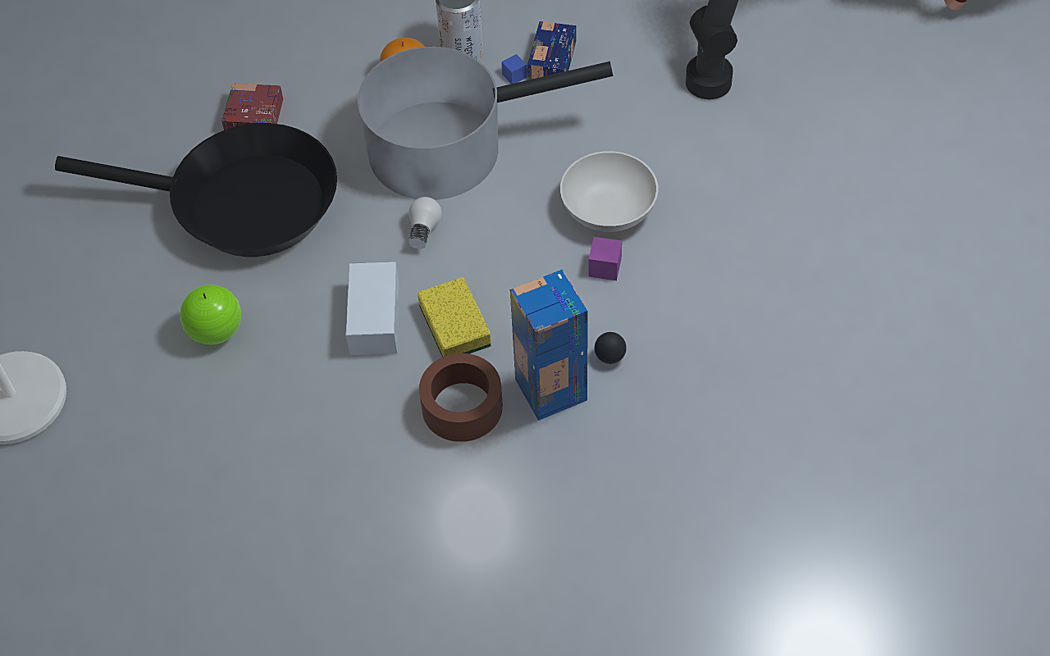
Estimate the distance that separates pixel (612, 356) and the pan @ (240, 187).
Options: 3.80 metres | 1.14 metres | 2.08 metres | 0.63 metres
0.63 metres
Give me the depth of the cube @ (514, 69).
Options: 2.41 metres | 1.69 metres
2.41 metres
Could you estimate how far the bowl @ (609, 190) is from the camera?
Options: 16.61 metres | 8.58 metres | 2.29 metres | 4.44 metres
2.29 metres
